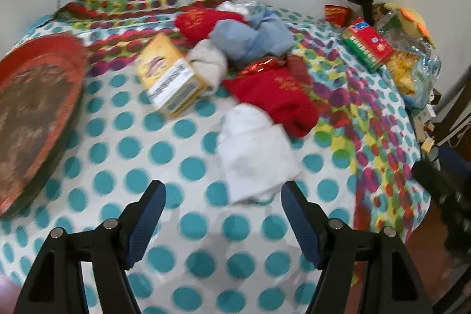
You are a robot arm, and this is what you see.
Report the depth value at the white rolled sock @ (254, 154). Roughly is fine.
16 centimeters.
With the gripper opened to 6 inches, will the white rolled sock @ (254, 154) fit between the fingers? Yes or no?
Yes.
